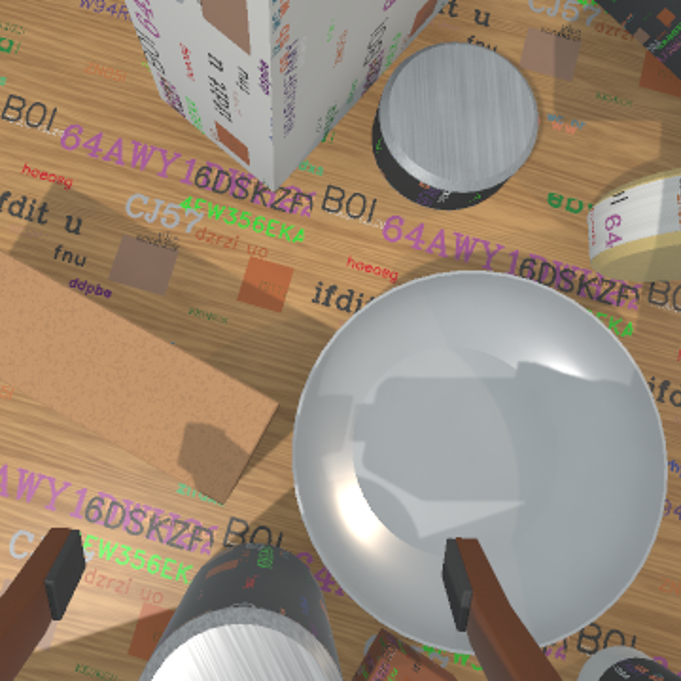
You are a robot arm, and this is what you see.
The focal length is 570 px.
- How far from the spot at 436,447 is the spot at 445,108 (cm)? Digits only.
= 17.8
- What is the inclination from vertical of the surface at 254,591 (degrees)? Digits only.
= 0
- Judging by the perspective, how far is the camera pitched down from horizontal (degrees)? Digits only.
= 80
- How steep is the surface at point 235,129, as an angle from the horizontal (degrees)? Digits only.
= 90
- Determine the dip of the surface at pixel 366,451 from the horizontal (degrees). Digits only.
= 0
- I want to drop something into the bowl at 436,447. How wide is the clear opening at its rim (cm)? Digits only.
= 17.2
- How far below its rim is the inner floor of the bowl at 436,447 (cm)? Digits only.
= 3.8
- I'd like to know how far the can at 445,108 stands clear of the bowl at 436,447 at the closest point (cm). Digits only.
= 4.7
